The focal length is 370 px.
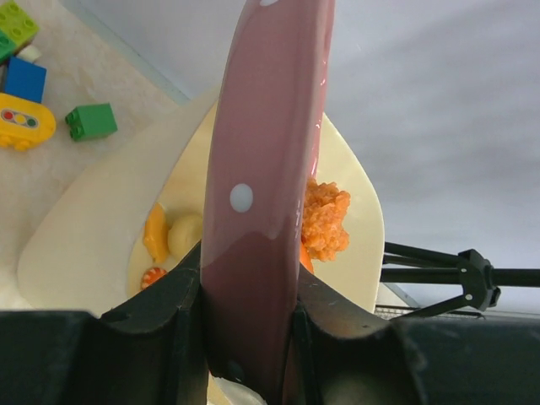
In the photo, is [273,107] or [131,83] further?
[131,83]

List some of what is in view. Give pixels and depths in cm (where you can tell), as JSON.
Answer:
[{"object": "plate", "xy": [353, 181], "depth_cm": 31.8}, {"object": "bin", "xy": [89, 245]}, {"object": "steeper tilt would slide food", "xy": [324, 220], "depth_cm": 15.3}]

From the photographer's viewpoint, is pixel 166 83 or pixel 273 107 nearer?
pixel 273 107

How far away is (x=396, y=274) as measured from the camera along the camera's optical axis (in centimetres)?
46.6

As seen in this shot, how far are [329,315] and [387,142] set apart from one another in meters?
0.484

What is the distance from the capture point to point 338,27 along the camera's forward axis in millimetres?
390

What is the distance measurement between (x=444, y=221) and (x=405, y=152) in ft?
0.650

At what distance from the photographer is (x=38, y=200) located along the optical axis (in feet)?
1.165

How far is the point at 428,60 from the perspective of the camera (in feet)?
1.328

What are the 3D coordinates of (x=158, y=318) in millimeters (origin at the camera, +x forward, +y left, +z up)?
(71, 22, -23)

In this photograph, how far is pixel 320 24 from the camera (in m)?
0.084

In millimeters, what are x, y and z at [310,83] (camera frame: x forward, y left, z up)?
(83, -9, 27)

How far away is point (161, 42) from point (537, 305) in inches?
36.71

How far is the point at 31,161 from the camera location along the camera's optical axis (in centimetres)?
35.5

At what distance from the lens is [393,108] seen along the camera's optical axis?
470mm

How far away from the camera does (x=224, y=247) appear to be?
8.8cm

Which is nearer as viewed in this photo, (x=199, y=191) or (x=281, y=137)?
(x=281, y=137)

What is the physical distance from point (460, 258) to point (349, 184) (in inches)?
7.22
